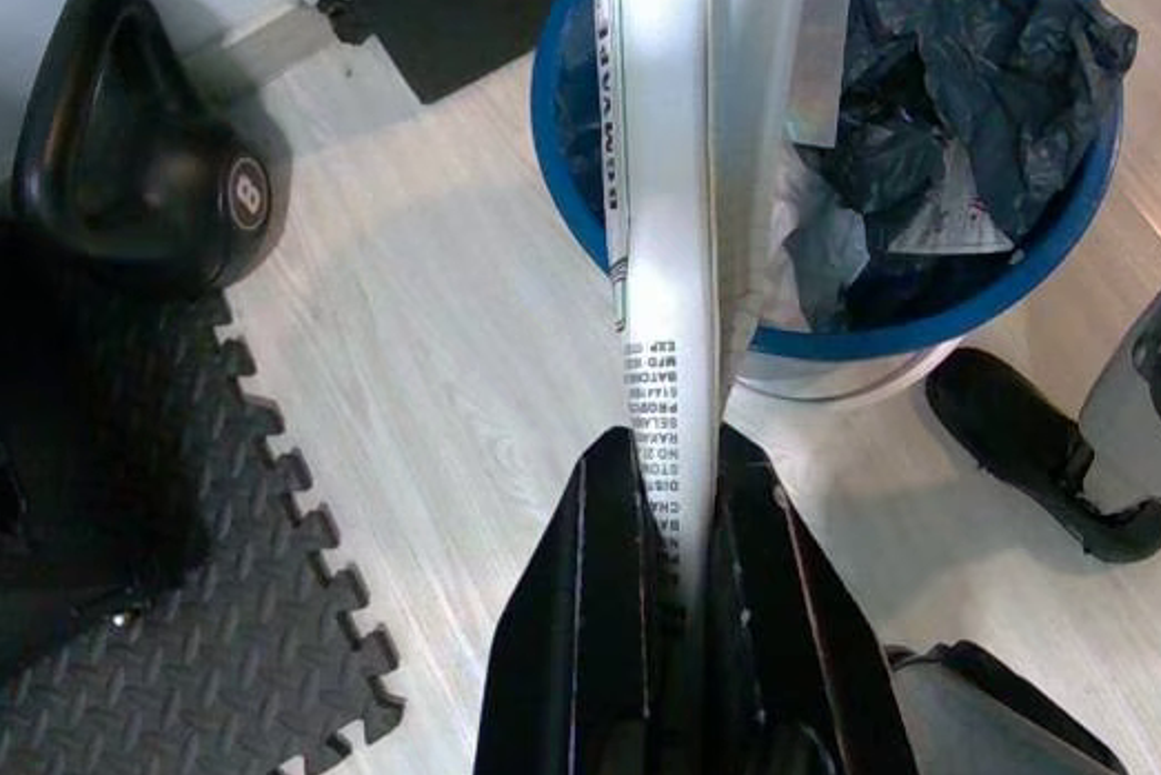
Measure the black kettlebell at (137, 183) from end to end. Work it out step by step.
Actual size ≈ 22.7 cm
Edge pixels: (45, 54), (212, 289)
Apparent size = sqrt((212 - 45)^2 + (289 - 54)^2) = 288 px
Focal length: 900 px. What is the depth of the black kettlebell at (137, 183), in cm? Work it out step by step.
Depth = focal length * actual size / apparent size = 900 * 22.7 / 288 = 70.9 cm
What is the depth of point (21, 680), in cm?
70.2
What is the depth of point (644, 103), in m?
0.081
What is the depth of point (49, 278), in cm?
77.8
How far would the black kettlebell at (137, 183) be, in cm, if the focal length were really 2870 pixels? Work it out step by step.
Depth = focal length * actual size / apparent size = 2870 * 22.7 / 288 = 226.2 cm
